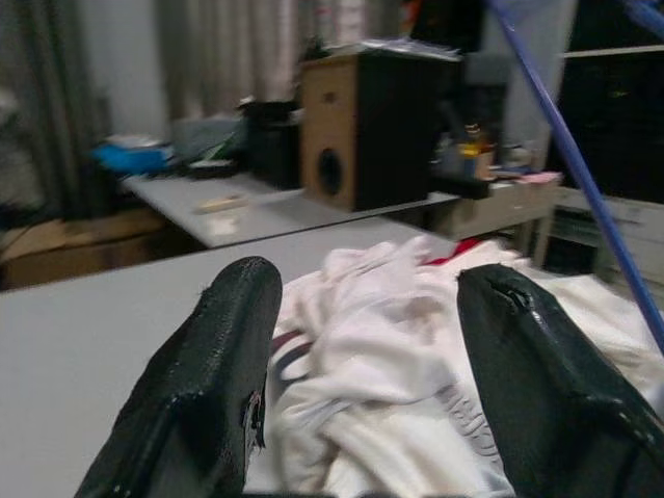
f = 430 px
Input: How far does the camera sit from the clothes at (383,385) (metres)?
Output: Its depth is about 0.283 metres.
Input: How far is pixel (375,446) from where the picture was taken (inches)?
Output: 10.1 inches or so.
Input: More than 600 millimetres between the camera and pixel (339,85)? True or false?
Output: true
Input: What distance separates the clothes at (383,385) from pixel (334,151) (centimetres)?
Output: approx 75.0 centimetres
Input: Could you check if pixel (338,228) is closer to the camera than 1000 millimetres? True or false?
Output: true
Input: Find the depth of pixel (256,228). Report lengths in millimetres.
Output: 858 millimetres or so.
